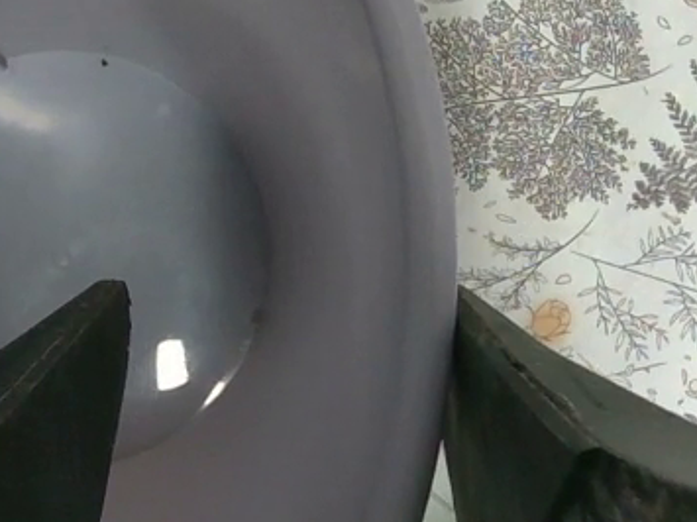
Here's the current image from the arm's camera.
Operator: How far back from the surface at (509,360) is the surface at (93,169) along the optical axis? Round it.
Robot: 10 centimetres
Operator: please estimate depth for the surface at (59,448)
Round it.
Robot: 10 centimetres
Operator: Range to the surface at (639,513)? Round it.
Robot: 7 centimetres
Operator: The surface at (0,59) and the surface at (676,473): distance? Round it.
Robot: 19 centimetres
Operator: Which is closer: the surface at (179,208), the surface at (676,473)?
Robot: the surface at (676,473)
